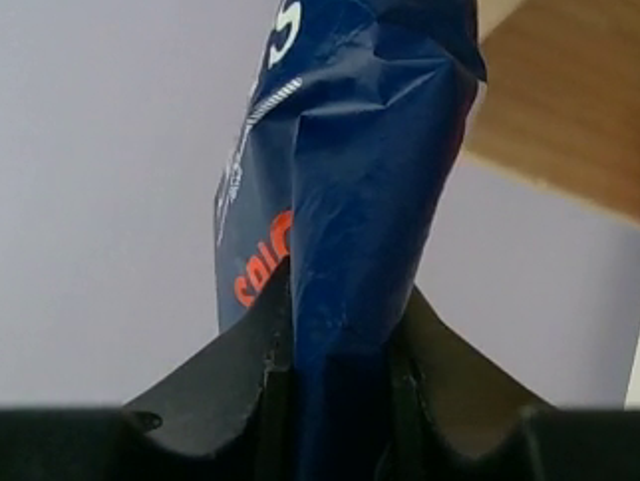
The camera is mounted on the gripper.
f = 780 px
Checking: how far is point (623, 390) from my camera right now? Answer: 895 millimeters
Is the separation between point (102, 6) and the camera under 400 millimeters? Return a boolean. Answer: false
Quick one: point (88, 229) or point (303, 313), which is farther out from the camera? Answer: point (88, 229)
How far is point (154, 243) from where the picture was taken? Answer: 811 millimeters
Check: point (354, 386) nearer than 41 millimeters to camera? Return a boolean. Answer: false
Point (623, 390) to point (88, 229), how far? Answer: 619 millimeters
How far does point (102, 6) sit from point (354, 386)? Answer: 808 millimeters
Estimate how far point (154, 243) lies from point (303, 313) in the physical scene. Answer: 727 millimeters
